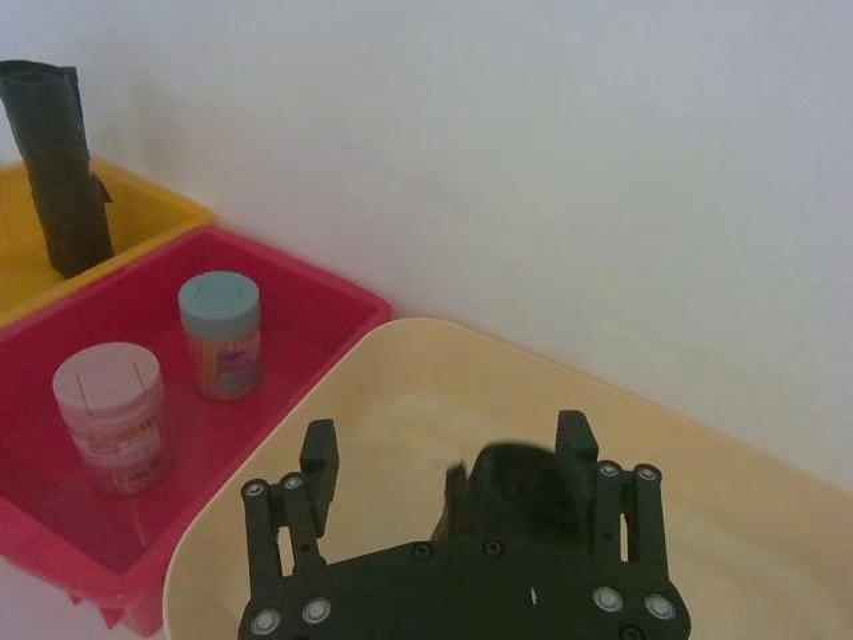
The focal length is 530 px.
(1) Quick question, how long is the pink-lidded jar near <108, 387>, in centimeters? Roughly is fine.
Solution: Approx. 9 centimeters.
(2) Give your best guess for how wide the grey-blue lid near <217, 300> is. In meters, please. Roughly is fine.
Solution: Approx. 0.05 meters.
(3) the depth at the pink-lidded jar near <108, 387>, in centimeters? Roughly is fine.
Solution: Approx. 26 centimeters.
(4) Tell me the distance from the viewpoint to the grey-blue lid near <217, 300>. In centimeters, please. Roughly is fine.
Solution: Approx. 33 centimeters.
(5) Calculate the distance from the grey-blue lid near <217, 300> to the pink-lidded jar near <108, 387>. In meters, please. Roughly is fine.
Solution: Approx. 0.08 meters.
